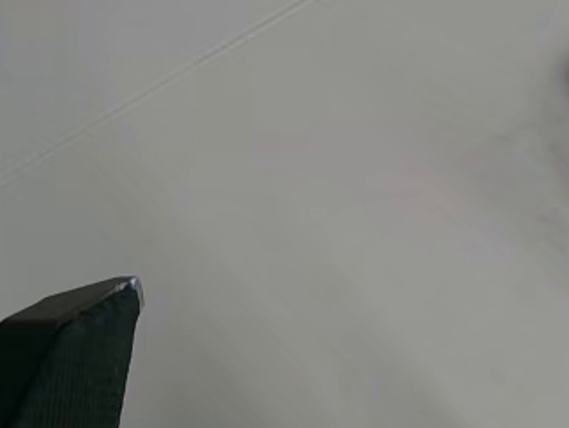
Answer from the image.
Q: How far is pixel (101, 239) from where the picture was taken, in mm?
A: around 269 millimeters
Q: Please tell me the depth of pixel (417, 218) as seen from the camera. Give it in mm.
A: around 237 millimeters
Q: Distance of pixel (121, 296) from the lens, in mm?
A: around 95 millimeters
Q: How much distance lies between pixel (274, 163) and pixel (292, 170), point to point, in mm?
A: around 8 millimeters
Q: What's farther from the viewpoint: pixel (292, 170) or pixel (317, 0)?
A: pixel (317, 0)
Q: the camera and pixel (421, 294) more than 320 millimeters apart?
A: no
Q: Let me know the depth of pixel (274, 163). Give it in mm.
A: around 267 millimeters
